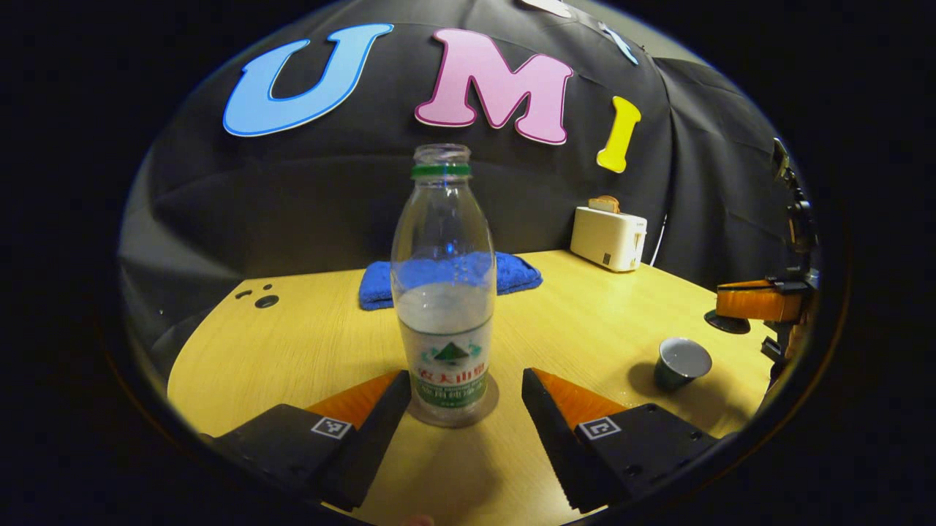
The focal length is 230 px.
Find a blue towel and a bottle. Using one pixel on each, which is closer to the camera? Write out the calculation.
Blue towel: pixel (518, 276), depth ~ 41.9 cm
Bottle: pixel (443, 261), depth ~ 10.8 cm
Comparison: 10.8 < 41.9
Answer: bottle
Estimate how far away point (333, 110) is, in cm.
27.7
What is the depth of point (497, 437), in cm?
14.9
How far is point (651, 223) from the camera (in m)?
0.61
